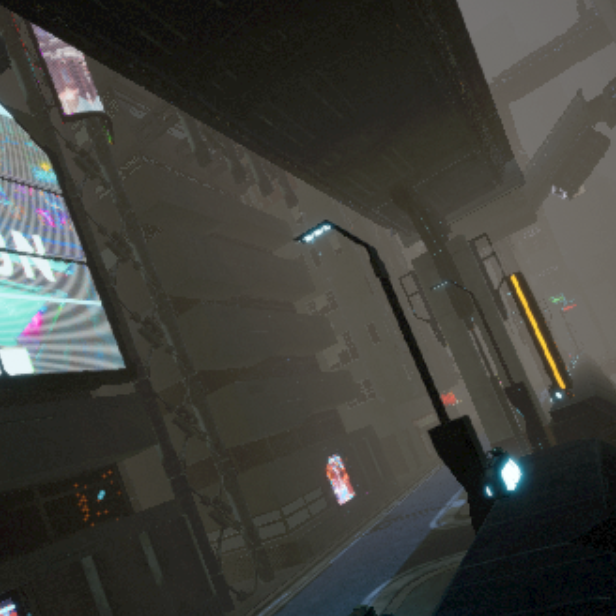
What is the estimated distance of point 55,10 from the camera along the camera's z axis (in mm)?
9734

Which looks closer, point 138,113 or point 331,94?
point 331,94

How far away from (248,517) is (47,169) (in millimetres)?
11729

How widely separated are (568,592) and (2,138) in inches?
634

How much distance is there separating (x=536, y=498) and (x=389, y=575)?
317 inches

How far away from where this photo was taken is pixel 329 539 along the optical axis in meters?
21.0

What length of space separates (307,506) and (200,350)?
273 inches

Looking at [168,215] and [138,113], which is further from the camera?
[138,113]

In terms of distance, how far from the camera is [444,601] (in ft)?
14.1

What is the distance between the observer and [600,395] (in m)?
18.4

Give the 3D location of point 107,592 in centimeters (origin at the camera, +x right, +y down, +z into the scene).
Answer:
(-422, 599, 1145)

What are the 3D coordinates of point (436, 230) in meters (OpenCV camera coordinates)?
(4.75, -2.73, 24.77)

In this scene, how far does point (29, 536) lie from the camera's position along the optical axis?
12018mm

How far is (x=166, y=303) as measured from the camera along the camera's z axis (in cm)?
1993

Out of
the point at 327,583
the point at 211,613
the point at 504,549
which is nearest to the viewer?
the point at 504,549

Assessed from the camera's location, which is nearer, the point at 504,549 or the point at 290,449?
the point at 504,549

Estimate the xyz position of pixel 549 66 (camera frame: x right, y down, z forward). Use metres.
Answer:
(22.25, -21.95, 65.66)

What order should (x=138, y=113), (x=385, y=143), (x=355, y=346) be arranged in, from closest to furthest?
(x=385, y=143) → (x=138, y=113) → (x=355, y=346)

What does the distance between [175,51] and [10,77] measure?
1961 cm

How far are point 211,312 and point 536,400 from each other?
12699mm

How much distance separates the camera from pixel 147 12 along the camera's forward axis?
10674 millimetres

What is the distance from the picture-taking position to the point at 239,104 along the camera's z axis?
1421cm

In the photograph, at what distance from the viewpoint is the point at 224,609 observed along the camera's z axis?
15.5m
